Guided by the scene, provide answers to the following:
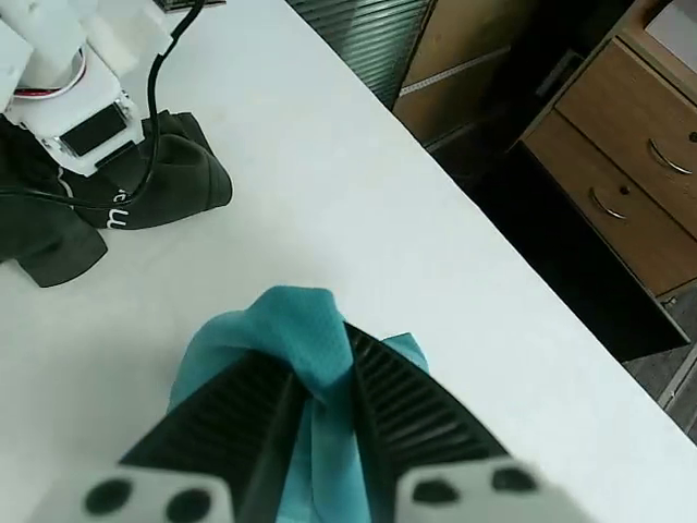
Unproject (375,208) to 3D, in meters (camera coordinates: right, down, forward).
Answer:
(0.014, -0.049, 0.453)

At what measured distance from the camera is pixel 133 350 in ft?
1.107

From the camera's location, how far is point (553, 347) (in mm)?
439

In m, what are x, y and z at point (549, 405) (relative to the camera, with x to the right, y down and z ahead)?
(0.158, 0.120, 0.409)

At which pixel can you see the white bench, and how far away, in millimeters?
(359, 185), 460 millimeters

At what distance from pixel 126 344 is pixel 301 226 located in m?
0.162

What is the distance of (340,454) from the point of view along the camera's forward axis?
12.9 centimetres

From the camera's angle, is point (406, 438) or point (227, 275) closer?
point (406, 438)

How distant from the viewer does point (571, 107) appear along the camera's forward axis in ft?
3.760

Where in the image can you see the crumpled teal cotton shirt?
(289, 316)

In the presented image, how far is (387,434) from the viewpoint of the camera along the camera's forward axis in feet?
0.304

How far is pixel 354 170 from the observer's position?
1.531ft

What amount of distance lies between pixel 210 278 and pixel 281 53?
0.267m

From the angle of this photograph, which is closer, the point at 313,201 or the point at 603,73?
the point at 313,201

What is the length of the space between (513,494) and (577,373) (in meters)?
0.401

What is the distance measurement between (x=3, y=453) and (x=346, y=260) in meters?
0.264

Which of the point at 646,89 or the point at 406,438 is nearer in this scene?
the point at 406,438

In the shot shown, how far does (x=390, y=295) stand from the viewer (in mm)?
414

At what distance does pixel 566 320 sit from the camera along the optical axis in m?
0.458
